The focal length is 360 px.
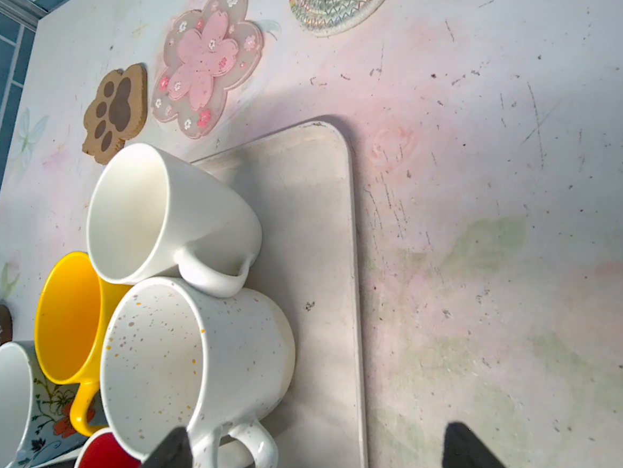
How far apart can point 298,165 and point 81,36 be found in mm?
485

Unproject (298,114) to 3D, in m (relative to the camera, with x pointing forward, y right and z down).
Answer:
(0.304, -0.010, -0.093)

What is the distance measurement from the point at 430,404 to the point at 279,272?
0.133 metres

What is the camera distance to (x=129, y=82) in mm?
441

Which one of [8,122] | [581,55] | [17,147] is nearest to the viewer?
[581,55]

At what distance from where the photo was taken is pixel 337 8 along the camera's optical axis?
0.977ft

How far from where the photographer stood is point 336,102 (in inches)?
11.26

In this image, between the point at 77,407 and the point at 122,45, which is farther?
the point at 122,45

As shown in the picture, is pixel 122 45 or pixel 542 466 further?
pixel 122 45

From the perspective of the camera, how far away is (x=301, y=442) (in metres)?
0.246

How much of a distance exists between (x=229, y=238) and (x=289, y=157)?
87 mm

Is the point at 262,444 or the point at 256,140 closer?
the point at 262,444

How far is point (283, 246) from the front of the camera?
283mm

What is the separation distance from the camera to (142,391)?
0.229 metres

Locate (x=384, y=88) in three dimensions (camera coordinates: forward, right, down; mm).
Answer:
(265, 54, -99)

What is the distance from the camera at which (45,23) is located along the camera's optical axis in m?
0.633

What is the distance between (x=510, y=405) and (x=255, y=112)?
0.923 ft

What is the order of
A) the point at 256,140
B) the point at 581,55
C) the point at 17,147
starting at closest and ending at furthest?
the point at 581,55 → the point at 256,140 → the point at 17,147

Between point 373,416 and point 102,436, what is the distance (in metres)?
0.173

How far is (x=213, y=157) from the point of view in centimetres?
32.8

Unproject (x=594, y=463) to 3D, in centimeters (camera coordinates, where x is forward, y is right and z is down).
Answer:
(17.0, 13.5, 10.2)

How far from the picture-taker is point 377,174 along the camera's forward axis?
0.837ft

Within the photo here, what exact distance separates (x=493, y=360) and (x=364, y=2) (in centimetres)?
25.6
